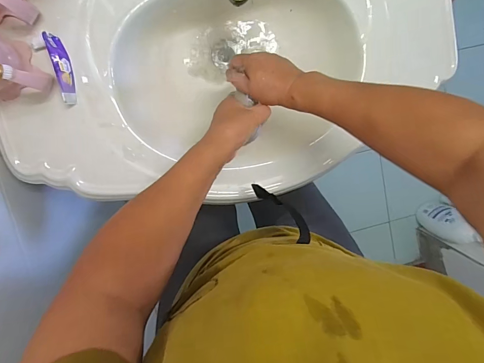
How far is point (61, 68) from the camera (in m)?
0.46
